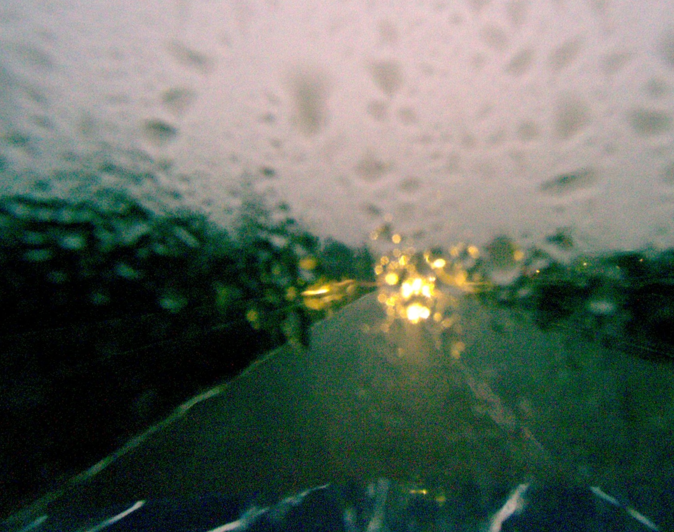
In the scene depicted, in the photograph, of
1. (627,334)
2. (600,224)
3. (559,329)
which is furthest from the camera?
(559,329)

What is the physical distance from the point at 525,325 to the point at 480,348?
4.19 meters

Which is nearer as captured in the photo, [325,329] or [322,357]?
[322,357]

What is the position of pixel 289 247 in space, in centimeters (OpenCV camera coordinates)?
(-341, -136, 3246)

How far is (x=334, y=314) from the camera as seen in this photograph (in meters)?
19.7

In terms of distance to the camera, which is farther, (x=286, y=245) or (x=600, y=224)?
(x=286, y=245)

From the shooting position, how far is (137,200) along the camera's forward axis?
1577 centimetres

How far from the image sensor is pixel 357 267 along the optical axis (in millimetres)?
72720

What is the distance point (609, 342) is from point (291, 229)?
26687mm

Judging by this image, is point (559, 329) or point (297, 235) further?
point (297, 235)

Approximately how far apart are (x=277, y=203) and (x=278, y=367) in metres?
16.8

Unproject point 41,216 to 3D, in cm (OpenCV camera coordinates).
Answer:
(-807, -135, 1257)

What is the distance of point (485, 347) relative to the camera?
29.4ft

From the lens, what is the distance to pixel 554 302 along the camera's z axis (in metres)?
13.9

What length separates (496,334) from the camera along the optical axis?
35.8ft

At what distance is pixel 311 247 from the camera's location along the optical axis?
36.6m

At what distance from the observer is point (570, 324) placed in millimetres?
11420

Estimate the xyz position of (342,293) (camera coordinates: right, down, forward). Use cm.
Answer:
(60, 208, 3100)

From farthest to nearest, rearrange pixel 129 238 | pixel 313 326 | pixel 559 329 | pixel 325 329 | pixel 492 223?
1. pixel 129 238
2. pixel 313 326
3. pixel 325 329
4. pixel 559 329
5. pixel 492 223

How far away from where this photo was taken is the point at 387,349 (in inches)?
364

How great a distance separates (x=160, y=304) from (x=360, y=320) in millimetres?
8354

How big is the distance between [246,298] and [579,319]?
16.9 meters

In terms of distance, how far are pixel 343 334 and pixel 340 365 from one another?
14.6 ft
